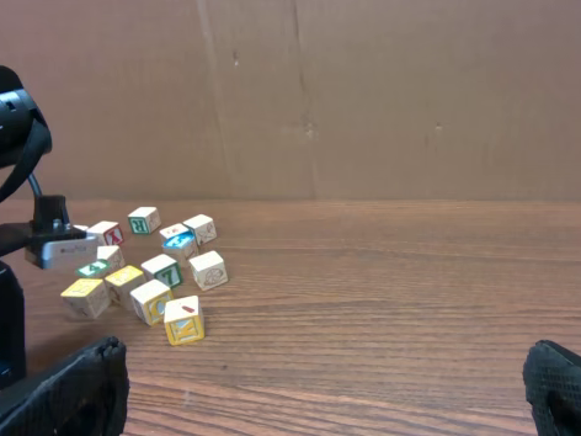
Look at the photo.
**If the photo were mistakenly rotated 180 degrees and then flipped left-to-right, which side of centre would the butterfly cube at pixel (150, 296) be on, right or left?**
Left

**The yellow-faced cube at pixel (184, 319) lands on which side, left or right, if the image is flipped top-to-bottom?**
Left

